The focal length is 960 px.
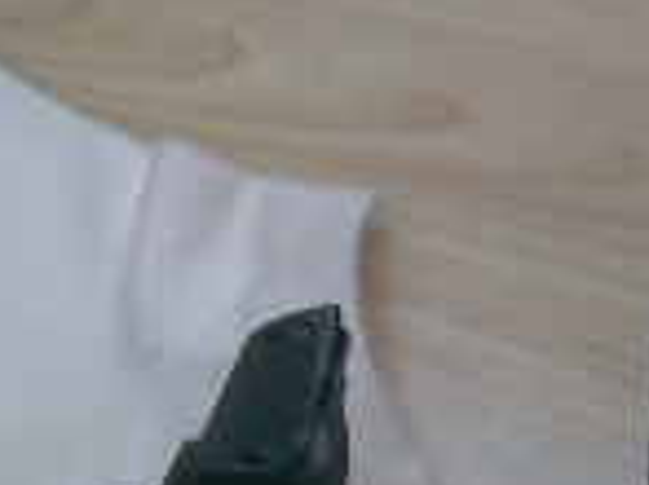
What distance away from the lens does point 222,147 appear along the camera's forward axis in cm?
18.5

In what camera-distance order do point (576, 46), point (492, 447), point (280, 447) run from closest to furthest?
point (280, 447), point (492, 447), point (576, 46)

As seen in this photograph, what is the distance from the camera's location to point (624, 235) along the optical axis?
0.151 meters

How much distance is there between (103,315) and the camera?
168 mm

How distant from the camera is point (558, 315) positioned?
5.73 inches

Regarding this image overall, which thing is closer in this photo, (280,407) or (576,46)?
(280,407)

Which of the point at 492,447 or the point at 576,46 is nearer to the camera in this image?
the point at 492,447

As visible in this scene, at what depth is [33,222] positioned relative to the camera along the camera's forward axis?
0.587ft

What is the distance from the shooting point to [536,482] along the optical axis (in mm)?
131

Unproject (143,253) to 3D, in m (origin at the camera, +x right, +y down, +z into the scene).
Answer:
(-0.031, 0.002, 0.172)

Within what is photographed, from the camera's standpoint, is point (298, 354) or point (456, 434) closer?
point (298, 354)

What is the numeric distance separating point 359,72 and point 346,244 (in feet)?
0.131

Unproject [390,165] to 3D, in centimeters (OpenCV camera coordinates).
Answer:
(1.2, -1.3, 17.2)

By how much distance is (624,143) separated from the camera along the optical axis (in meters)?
0.162

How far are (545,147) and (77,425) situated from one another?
3.57 inches

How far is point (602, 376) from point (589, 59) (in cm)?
6.5

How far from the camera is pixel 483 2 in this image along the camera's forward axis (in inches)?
7.50

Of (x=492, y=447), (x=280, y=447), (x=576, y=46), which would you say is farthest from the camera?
(x=576, y=46)

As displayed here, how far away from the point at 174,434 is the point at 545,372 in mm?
57

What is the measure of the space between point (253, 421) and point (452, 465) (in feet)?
0.210

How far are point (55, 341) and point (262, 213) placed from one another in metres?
0.041

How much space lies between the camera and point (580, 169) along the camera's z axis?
0.161 m

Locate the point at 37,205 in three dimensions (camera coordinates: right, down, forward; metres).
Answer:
(-0.051, -0.006, 0.180)
